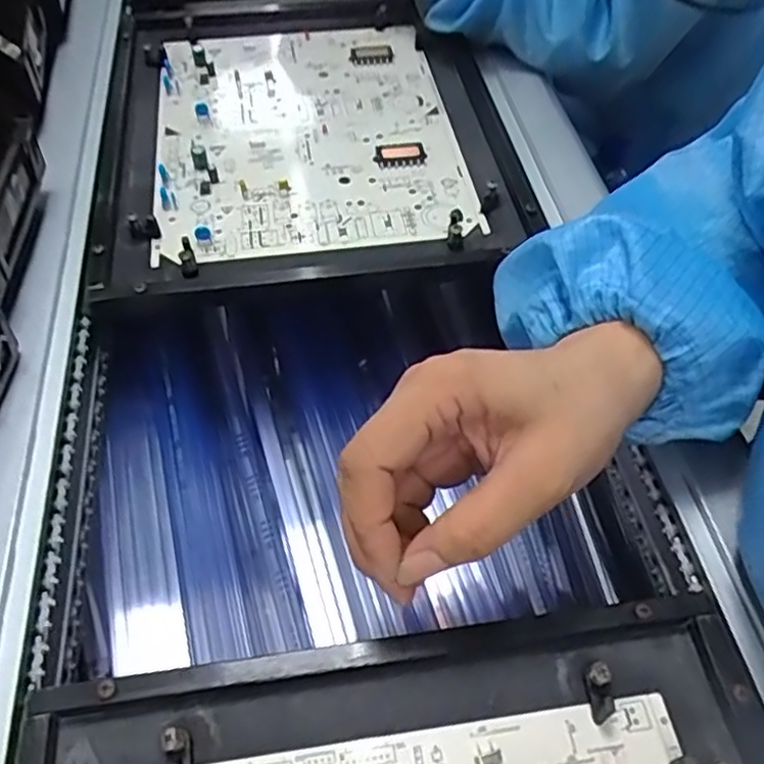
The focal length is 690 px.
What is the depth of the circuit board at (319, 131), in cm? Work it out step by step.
Opposite edges: (149, 257), (490, 231)
Real size ≈ 24.0 cm
Apparent size = √((490 − 149)² + (257 − 231)²) = 342 px
Distance from the camera = focal length × real size / apparent size = 690 × 24.0 / 342 = 48.4 cm
